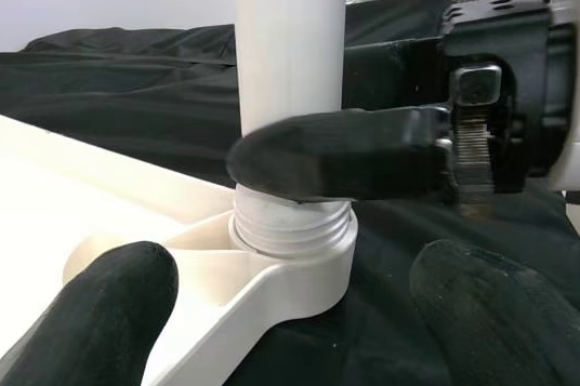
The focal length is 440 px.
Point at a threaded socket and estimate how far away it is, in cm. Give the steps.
Location: (290, 226)
Opposite edges: (230, 217), (346, 234)
Size in the image = √((346 - 230)² + (234 - 217)²) = 117 px
True size ≈ 4.8 cm
Depth = focal length · true size / size in the image = 440 · 4.8 / 117 = 18.1 cm
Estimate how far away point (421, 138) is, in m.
0.108
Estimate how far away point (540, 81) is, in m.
0.112
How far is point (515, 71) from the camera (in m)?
0.113
